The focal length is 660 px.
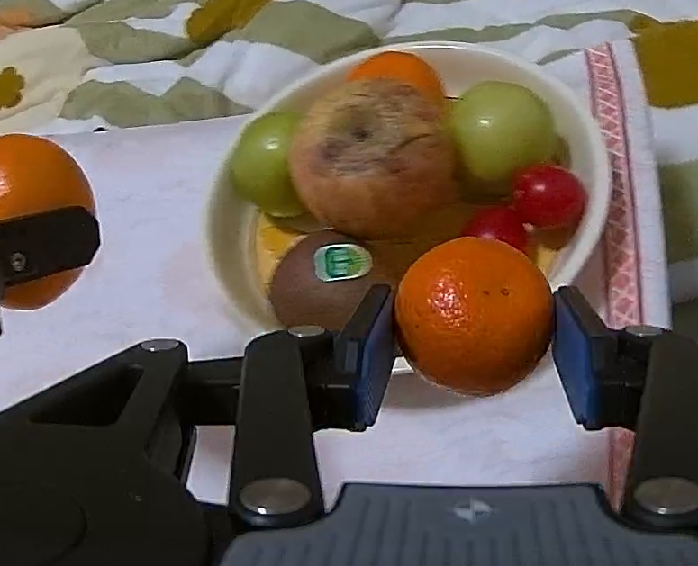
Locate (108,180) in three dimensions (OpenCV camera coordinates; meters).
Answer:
(-0.160, -0.061, 0.422)

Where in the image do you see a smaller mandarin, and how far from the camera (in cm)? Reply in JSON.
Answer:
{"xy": [475, 314], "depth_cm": 12.9}

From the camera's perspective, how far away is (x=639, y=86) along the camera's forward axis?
34.6 cm

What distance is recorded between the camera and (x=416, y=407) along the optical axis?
286 mm

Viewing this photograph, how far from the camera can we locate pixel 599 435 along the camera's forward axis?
0.253 metres

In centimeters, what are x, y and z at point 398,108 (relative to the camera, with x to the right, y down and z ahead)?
(2.0, -7.2, 27.3)

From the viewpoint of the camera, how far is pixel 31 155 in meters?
0.201

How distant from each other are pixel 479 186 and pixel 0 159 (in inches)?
8.05

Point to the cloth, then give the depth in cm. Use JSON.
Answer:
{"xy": [164, 184], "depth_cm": 40.6}

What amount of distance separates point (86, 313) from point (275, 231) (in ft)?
0.401

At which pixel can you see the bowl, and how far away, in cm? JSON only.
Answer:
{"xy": [587, 148], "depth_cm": 29.5}

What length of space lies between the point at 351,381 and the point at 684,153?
430 millimetres

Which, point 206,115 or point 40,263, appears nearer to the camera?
point 40,263

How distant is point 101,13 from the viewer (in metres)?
0.891

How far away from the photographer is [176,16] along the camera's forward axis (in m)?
0.837

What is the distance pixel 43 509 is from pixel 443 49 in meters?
0.346

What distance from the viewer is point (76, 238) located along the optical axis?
18.0cm

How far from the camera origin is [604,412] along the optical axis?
0.101 meters

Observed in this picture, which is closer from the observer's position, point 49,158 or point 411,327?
point 411,327

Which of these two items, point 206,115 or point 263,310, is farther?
point 206,115
